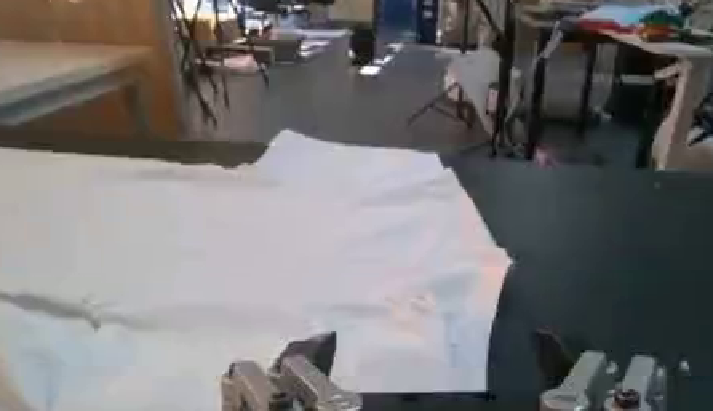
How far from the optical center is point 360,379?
279 millimetres

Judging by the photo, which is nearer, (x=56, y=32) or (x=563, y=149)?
(x=56, y=32)

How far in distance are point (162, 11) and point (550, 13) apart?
1842 millimetres

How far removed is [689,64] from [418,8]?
229.08 inches

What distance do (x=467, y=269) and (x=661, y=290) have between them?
0.135m

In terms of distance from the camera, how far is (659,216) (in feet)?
1.466

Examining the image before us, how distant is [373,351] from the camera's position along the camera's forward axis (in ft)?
0.980

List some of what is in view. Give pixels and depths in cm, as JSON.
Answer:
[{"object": "shirt", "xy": [186, 261], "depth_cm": 39.5}]

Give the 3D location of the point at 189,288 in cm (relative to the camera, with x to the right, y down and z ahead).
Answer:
(-10.9, 5.5, 36.1)

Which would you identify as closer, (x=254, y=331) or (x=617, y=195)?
(x=254, y=331)

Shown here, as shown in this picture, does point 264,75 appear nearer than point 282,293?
No

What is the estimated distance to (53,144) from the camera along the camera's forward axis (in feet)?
2.110

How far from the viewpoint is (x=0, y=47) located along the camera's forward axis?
4.297 feet

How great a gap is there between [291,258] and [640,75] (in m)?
3.894

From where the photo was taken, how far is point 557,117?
3628mm

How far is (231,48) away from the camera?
17.370ft

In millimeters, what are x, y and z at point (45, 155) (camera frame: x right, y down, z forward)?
(-334, -53, 609)

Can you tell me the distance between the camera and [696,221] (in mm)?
436
